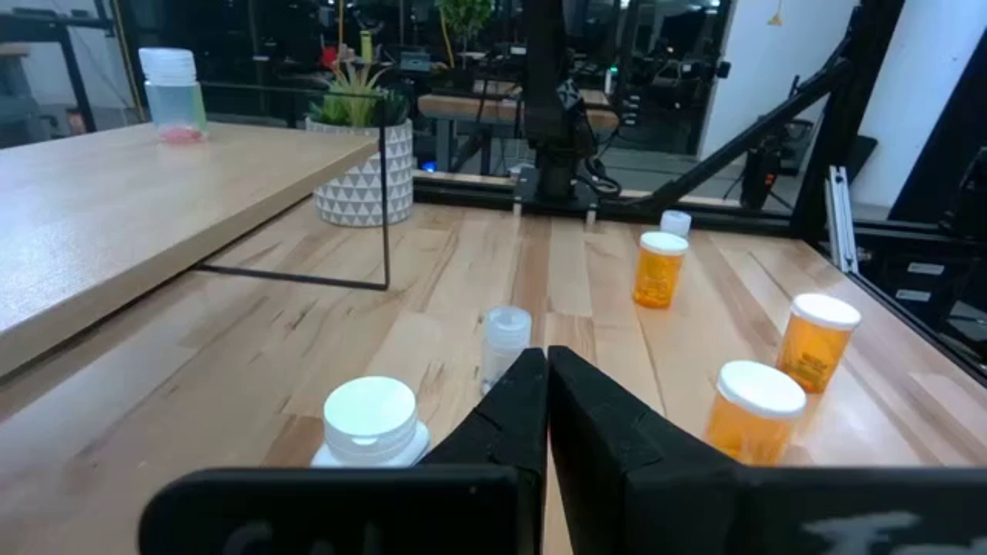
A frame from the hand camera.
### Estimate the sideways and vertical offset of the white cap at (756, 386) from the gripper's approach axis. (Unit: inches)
5.2 inches right; 3.6 inches down

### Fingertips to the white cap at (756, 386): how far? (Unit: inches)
~8.4 inches

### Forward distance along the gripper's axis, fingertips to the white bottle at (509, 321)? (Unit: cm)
~21.2 centimeters

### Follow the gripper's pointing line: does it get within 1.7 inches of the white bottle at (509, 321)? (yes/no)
no

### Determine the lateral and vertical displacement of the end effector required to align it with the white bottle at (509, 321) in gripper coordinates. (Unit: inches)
0.1 inches left; 3.3 inches down

